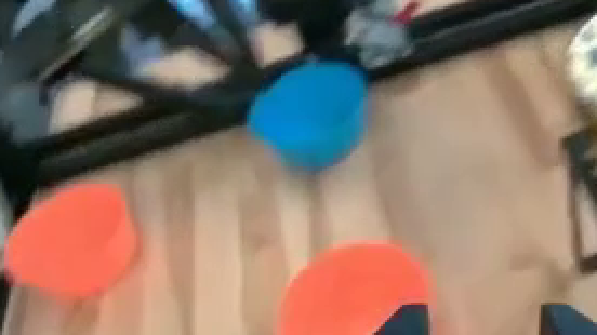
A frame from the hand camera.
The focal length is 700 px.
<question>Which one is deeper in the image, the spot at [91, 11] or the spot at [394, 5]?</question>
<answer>the spot at [394, 5]</answer>
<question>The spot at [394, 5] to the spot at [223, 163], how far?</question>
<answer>248 millimeters</answer>
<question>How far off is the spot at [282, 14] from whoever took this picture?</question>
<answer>720 millimeters</answer>
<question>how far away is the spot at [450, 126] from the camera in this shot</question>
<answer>689 millimeters</answer>
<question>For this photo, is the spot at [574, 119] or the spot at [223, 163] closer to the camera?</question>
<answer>the spot at [574, 119]</answer>
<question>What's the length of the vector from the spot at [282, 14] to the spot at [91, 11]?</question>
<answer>355 millimeters</answer>
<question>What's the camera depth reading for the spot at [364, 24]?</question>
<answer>763 millimeters</answer>
